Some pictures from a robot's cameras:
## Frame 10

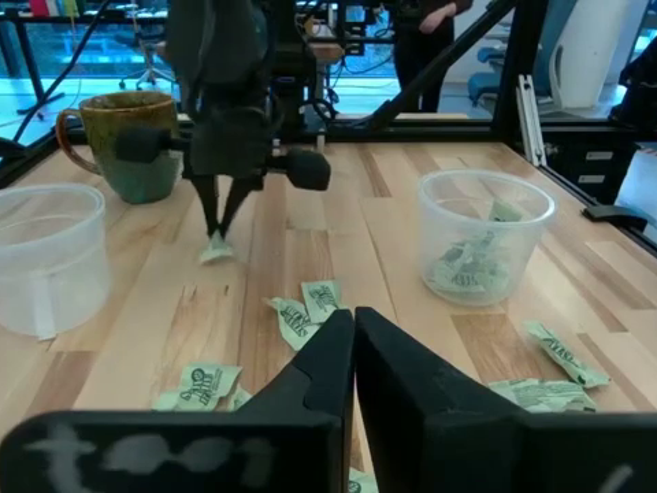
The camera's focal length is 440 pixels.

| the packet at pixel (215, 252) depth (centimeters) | 43.5 |
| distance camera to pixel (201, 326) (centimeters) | 34.6 |
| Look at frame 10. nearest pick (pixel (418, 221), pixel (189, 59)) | pixel (189, 59) |
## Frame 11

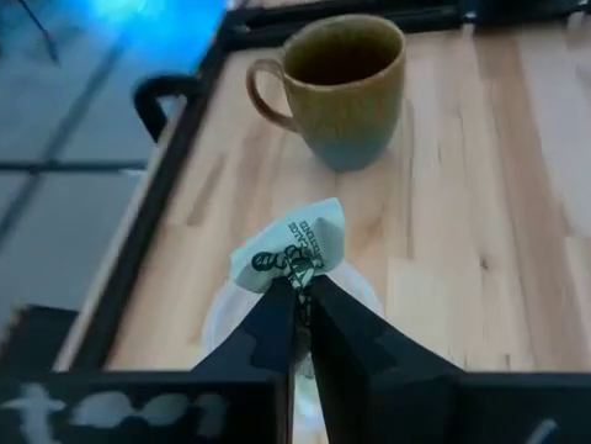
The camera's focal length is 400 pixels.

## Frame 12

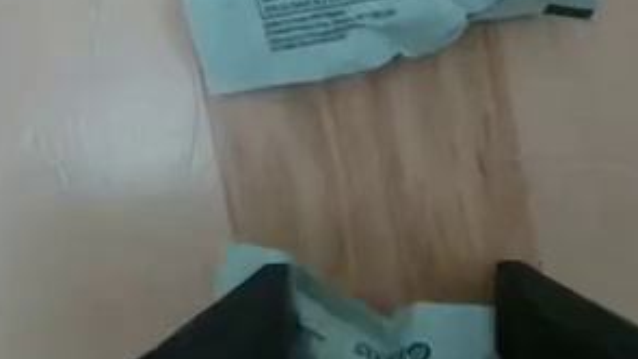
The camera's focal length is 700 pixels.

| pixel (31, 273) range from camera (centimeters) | 12.2 |
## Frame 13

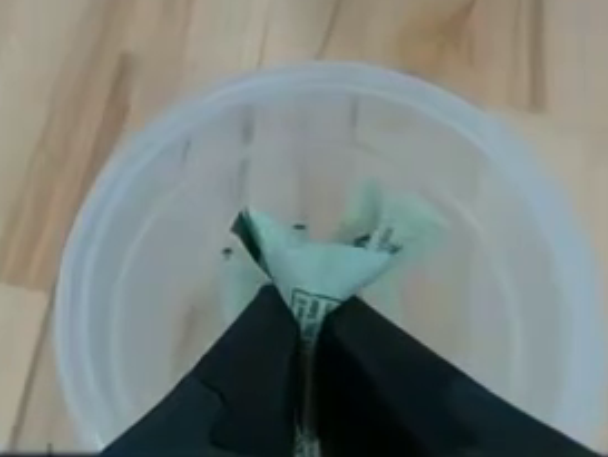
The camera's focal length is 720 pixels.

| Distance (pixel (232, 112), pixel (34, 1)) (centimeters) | 16.0 |
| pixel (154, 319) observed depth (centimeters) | 15.4 |
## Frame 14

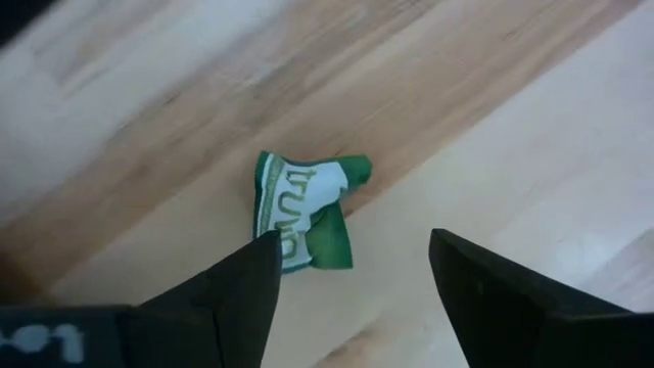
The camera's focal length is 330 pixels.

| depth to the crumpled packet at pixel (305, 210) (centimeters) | 12.7 |
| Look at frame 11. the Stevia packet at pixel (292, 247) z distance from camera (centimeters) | 10.9 |
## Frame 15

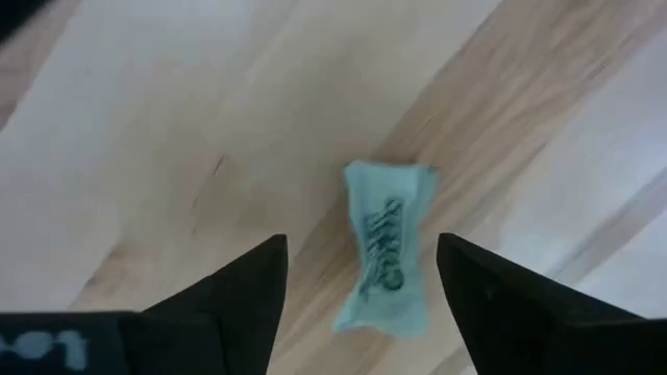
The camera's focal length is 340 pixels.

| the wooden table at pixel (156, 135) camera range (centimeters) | 11.5 |
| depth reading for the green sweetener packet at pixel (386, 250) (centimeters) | 12.5 |
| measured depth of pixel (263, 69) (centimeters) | 11.1 |
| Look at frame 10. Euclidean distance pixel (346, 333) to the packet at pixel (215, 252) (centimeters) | 36.6 |
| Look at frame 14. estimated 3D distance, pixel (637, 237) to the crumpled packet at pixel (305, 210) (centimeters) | 17.2 |
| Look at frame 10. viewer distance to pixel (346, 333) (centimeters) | 8.8 |
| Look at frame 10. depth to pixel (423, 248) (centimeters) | 39.0 |
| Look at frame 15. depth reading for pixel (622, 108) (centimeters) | 12.8 |
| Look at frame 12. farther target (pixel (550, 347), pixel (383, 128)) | pixel (383, 128) |
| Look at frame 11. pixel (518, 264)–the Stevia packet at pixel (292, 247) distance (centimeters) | 28.3 |
